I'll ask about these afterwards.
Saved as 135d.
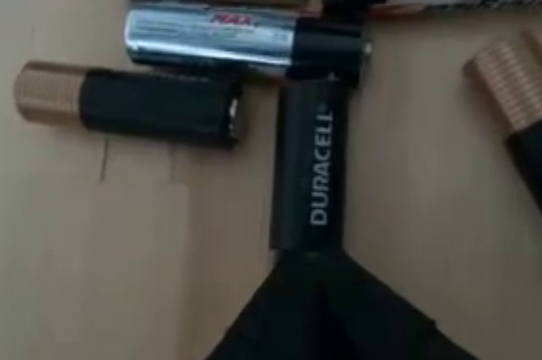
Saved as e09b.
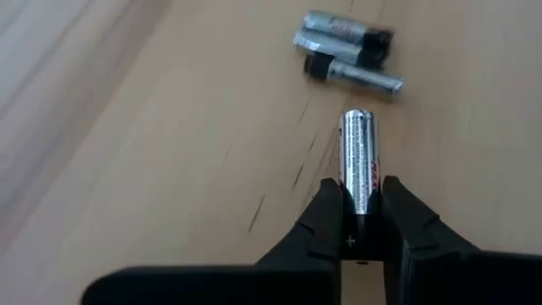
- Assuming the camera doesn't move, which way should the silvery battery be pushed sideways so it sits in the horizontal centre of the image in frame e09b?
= left
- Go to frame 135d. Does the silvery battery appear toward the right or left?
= left
